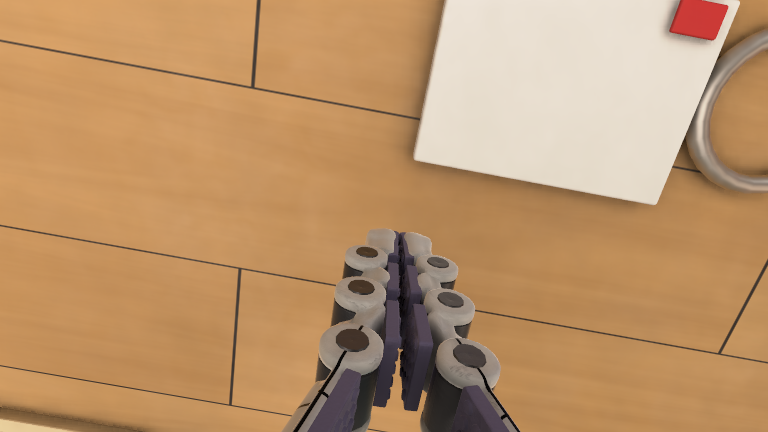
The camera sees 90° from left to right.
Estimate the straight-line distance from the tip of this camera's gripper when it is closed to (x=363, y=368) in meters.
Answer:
0.067

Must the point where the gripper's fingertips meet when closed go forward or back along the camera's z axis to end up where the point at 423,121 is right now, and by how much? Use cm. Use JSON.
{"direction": "forward", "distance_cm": 8.8}

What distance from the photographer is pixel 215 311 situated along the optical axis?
0.979 feet

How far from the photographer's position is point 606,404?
0.311m

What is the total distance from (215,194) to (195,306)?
94 millimetres

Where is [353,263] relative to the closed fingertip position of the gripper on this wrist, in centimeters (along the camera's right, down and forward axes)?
(-1.5, -0.6, -2.0)

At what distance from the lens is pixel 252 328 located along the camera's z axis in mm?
302

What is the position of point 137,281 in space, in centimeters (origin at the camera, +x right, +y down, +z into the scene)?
(-18.9, 5.0, 29.3)

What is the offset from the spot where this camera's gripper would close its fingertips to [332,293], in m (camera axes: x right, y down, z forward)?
(-0.044, 0.036, 0.142)

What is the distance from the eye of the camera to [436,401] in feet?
0.293

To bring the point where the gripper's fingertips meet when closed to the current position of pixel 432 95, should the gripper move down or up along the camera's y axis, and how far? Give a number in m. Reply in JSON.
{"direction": "up", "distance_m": 0.095}

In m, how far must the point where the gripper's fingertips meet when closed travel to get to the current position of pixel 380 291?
0.038

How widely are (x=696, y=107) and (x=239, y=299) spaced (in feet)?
1.084

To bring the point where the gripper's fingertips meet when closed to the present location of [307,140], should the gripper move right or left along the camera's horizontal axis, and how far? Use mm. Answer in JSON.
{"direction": "left", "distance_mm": 56}

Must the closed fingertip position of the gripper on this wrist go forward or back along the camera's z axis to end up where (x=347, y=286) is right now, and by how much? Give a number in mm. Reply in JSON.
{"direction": "back", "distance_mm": 38}

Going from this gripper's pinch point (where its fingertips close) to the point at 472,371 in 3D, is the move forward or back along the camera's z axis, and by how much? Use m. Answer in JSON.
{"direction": "back", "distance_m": 0.063}

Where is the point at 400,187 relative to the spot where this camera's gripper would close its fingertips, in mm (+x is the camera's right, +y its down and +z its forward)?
(7, -42, 115)

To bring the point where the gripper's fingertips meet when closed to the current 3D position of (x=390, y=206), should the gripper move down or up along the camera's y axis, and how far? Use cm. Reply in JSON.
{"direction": "up", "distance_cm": 2.9}

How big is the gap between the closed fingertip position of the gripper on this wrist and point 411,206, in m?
0.123

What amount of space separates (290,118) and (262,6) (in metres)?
0.067
